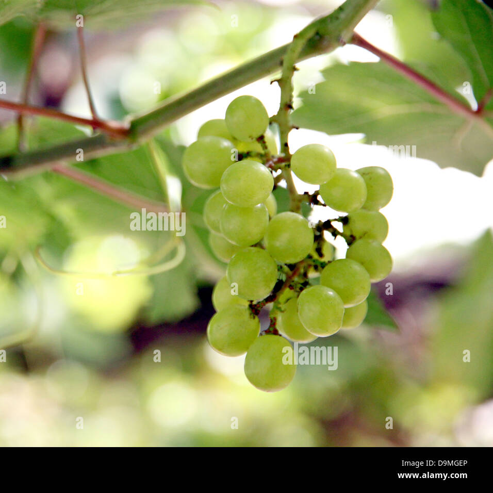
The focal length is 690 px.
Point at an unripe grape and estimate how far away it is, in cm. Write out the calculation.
Location: (269, 363)
Endpoints: (269, 391), (270, 334)
Span in pixels = √((270 − 269)² + (391 − 334)²) = 57 px
Actual span ≈ 1.9 cm
Depth = focal length × actual span / span in pixels = 690 × 1.9 / 57 = 23.0 cm
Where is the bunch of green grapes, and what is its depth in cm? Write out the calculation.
Location: (283, 243)
Endpoints: (255, 98), (291, 379)
Span in pixels = √((291 − 255)² + (379 − 98)²) = 283 px
Actual span ≈ 9.7 cm
Depth = focal length × actual span / span in pixels = 690 × 9.7 / 283 = 23.7 cm
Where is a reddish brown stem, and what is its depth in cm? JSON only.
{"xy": [14, 107], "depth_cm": 28.9}
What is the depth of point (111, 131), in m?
0.28
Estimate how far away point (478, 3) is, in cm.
28.4
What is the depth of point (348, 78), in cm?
31.1
